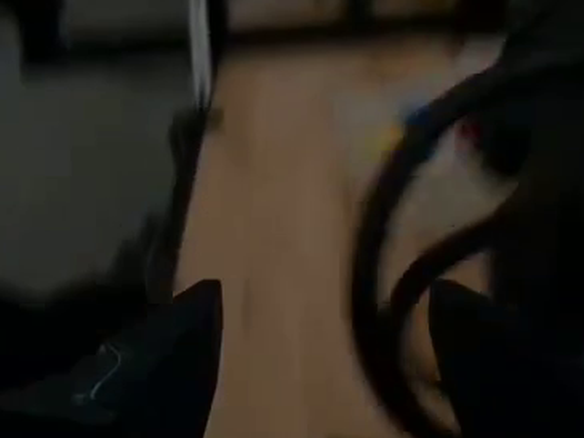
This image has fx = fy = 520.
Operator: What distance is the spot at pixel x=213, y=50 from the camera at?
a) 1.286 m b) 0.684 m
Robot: b
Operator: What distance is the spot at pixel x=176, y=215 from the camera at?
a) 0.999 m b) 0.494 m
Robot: b
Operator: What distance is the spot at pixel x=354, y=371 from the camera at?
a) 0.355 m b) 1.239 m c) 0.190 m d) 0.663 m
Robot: a
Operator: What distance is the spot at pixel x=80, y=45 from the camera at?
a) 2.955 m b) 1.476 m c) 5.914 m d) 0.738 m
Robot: d
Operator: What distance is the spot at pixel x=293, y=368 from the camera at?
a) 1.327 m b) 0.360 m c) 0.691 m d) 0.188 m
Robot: b
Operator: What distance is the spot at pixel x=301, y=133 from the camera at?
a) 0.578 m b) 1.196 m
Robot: a
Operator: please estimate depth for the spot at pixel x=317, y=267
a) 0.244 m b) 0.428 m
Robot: b
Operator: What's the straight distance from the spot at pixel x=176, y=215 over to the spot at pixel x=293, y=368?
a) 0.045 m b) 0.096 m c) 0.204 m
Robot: c
